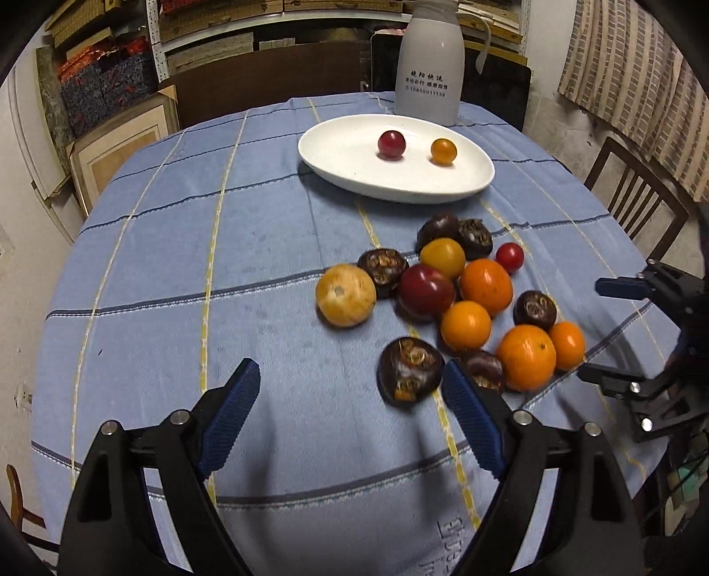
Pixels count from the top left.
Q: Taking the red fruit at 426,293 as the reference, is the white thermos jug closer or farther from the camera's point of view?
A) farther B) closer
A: A
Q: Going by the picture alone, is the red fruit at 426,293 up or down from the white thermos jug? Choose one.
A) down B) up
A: A
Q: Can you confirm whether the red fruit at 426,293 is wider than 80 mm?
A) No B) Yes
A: A
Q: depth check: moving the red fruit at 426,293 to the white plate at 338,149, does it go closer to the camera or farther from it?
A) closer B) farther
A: B
